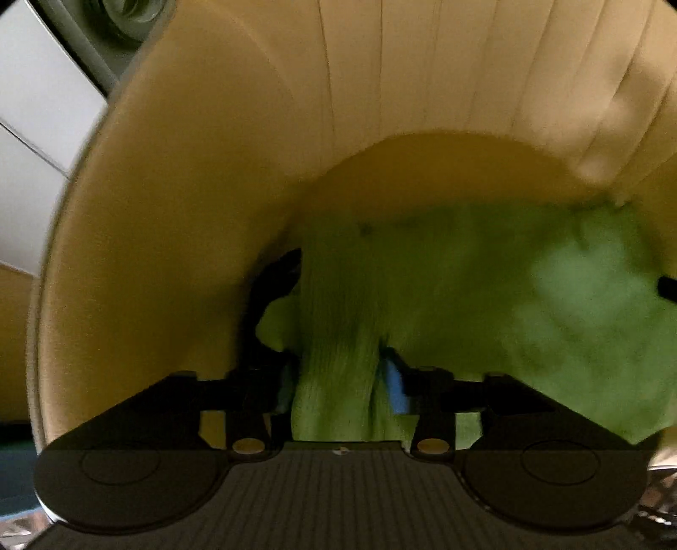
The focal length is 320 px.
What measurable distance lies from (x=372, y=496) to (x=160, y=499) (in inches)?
1.52

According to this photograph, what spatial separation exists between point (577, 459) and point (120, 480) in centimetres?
9.4

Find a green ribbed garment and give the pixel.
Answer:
(444, 296)

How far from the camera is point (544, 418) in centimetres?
6.3

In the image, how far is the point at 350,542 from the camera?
1.49 inches

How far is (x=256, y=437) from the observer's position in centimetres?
6.5

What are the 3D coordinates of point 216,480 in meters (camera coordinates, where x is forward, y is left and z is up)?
(0.049, 0.024, -0.037)

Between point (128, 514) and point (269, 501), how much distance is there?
2.6cm

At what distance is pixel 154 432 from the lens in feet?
0.196

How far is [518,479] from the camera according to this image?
4.6cm

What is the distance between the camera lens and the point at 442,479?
50mm

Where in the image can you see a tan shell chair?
[191, 212]

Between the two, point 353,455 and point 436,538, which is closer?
point 436,538

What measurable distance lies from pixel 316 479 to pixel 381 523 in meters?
0.016

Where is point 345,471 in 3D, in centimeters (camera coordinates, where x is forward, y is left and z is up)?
(5.4, -0.1, -3.6)

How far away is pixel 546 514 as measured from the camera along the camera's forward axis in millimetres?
35

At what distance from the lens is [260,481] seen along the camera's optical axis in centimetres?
5.0
